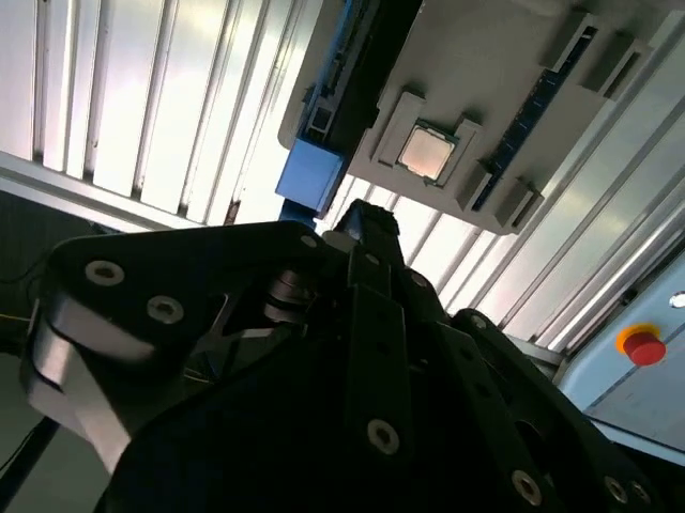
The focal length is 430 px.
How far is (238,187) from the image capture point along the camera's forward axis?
358 mm

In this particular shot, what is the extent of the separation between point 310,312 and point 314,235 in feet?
0.072

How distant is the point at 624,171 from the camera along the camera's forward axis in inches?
13.18

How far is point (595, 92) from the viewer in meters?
0.278

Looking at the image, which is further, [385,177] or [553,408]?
[385,177]

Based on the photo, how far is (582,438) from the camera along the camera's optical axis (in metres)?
0.088

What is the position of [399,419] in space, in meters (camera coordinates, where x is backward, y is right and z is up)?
(-0.069, 0.010, -0.027)

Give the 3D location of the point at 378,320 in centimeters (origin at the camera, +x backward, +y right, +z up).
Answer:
(-9.1, 0.8, -1.4)

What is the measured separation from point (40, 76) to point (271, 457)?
14.44 inches

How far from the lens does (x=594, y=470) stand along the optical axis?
81mm

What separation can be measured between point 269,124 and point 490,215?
191mm

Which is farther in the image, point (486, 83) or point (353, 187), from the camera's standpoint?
point (353, 187)

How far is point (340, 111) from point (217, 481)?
14.0 centimetres

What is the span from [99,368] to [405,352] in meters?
0.056

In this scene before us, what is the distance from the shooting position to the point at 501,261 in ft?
1.258

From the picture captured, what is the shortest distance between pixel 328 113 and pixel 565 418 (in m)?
0.129

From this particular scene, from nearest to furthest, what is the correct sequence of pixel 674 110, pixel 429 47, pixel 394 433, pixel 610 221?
1. pixel 394 433
2. pixel 429 47
3. pixel 674 110
4. pixel 610 221

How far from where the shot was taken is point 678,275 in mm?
343

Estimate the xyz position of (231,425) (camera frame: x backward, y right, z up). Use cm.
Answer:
(-6.3, -1.6, -2.6)

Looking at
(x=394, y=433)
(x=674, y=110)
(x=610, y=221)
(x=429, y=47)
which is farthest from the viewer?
(x=610, y=221)

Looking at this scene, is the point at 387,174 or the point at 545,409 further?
the point at 387,174

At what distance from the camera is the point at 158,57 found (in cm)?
30.3

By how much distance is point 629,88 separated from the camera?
0.992ft
